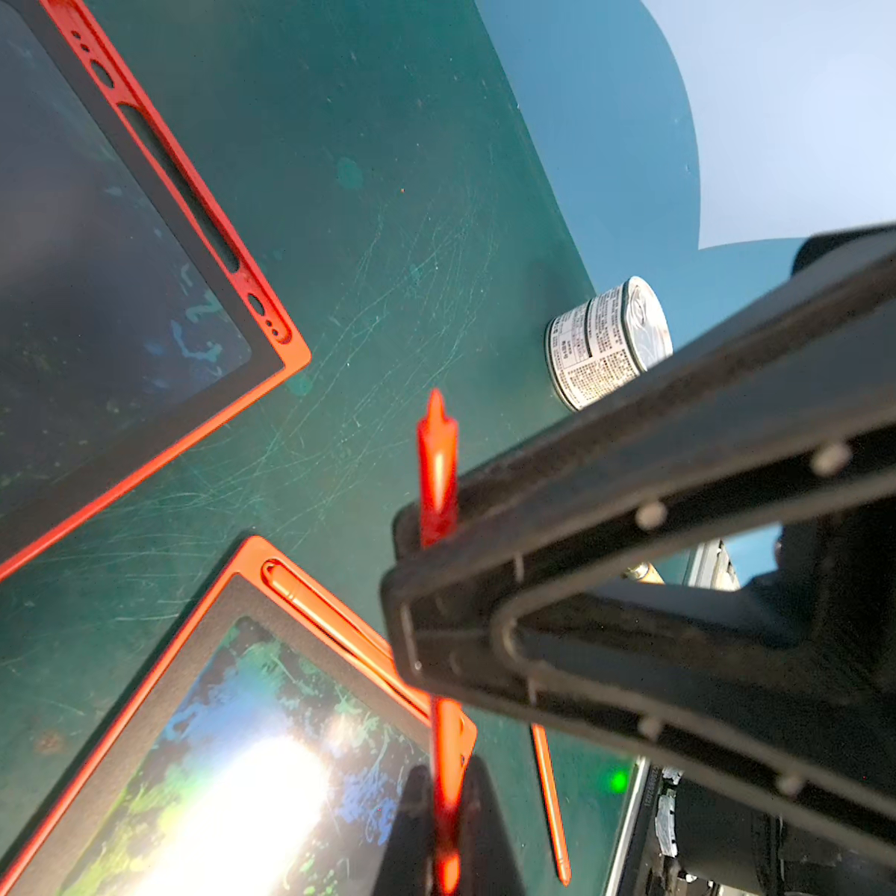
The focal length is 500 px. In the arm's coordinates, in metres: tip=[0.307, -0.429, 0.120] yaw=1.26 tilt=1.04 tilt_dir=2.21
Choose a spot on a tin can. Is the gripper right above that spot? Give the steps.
Tin can: pixel (609, 337)
Where the gripper would land: (226, 720)
Gap right in the picture ≈ 0.194 m
Gap up in the picture ≈ 0.197 m
Picture right, in the arm's axes = (cos(yaw), sin(yaw)) = (cos(1.26), sin(1.26)) = (0.306, 0.952)
Picture up, in the arm's axes = (-sin(yaw), cos(yaw)) = (-0.952, 0.306)
Move = gap right × picture right + gap up × picture up = 0.194 × (0.306, 0.952) + 0.197 × (-0.952, 0.306) = (-0.128, 0.245) m
Goal = tip + move = (0.307, -0.429) + (-0.128, 0.245) = (0.179, -0.184) m
Length of the move = √((-0.128)² + 0.245²) = 0.276 m
Lined up (within 0.02 m)? 0.276 ≥ 0.02, so no
